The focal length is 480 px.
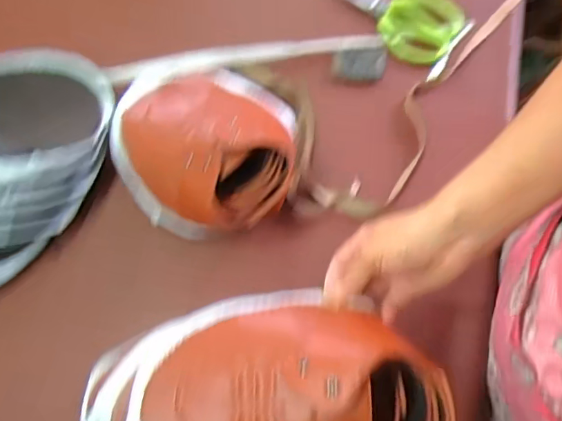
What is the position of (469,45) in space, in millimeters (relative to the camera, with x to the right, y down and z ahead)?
(260, -229, 667)

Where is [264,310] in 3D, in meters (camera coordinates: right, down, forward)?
(-0.015, 0.090, 0.434)

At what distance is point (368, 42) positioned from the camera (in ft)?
2.230

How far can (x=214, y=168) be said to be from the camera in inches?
20.93

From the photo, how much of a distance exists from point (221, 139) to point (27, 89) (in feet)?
0.938

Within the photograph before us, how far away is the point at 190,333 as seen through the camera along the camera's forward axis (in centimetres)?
42.4

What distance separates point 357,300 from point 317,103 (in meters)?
0.317

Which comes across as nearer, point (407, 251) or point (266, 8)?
point (407, 251)

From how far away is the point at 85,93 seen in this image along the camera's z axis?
2.102 ft

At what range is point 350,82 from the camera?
0.663 metres

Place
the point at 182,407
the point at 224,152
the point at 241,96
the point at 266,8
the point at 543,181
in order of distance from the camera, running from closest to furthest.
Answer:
the point at 543,181
the point at 182,407
the point at 224,152
the point at 241,96
the point at 266,8

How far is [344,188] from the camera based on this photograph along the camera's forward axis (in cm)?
61.6

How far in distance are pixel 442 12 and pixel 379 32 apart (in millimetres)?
92

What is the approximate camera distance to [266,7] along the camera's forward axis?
0.831 meters

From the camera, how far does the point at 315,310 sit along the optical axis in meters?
0.423

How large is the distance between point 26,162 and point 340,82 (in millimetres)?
406

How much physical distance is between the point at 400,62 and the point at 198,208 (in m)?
0.349

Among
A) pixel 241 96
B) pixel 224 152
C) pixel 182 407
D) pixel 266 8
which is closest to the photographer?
pixel 182 407

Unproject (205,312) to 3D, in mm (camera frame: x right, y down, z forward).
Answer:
(-69, 93, 440)

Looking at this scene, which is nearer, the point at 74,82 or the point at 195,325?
the point at 195,325

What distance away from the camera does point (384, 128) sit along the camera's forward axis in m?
0.647

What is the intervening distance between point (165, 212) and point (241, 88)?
190 mm

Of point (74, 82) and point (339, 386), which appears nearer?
point (339, 386)
